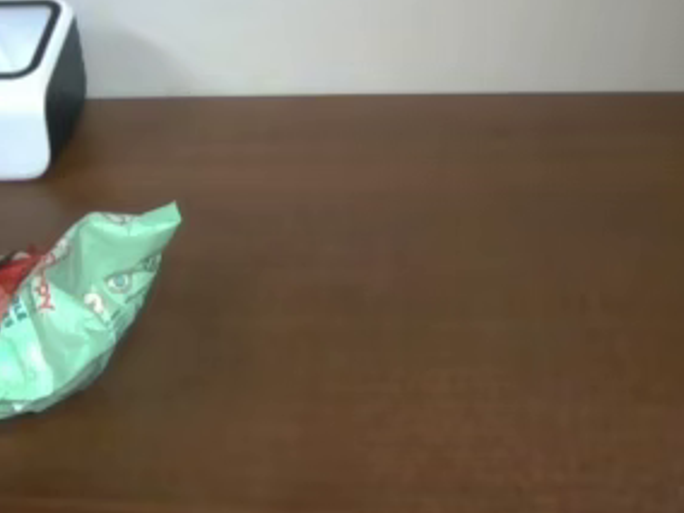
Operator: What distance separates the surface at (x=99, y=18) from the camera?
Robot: Roughly 597 mm from the viewpoint.
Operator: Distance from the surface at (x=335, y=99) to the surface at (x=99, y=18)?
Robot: The distance is about 195 mm.
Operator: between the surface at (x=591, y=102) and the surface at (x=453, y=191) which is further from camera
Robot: The farther one is the surface at (x=591, y=102).
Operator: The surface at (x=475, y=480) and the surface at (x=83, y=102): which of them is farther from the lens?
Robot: The surface at (x=83, y=102) is deeper.
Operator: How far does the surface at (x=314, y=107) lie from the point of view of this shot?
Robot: Estimated at 606 mm.
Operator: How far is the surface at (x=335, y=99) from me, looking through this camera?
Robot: I'd estimate 619 mm.
